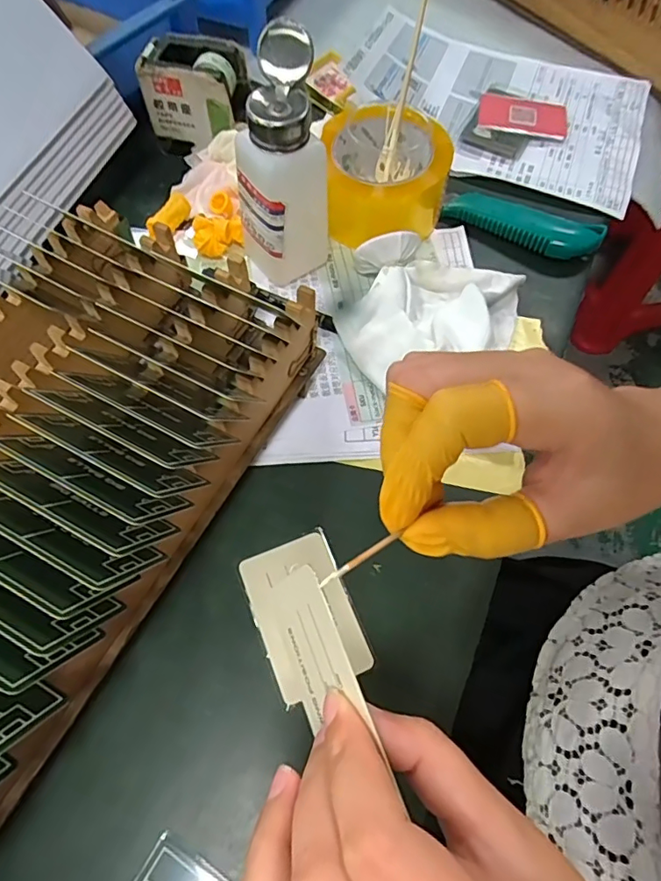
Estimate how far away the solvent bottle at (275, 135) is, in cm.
35.4
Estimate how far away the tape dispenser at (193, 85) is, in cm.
45.1
